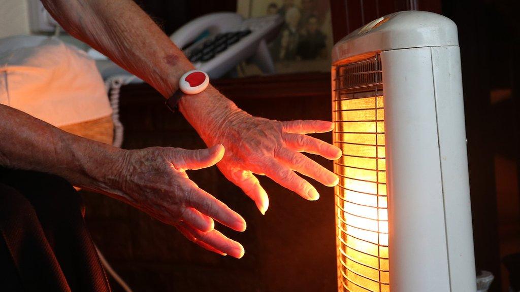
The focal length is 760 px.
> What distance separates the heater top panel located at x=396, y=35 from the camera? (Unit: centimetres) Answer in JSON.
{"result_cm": 94.0}
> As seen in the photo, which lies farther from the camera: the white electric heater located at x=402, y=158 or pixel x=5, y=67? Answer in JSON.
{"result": "pixel x=5, y=67"}
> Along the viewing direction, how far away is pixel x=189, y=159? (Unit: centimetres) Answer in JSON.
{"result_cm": 106.3}
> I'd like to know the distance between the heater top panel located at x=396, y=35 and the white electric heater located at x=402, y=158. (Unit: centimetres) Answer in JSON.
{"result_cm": 15.3}
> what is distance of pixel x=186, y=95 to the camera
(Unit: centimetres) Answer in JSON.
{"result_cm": 123.8}
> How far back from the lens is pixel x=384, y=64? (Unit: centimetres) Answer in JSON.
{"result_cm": 95.4}
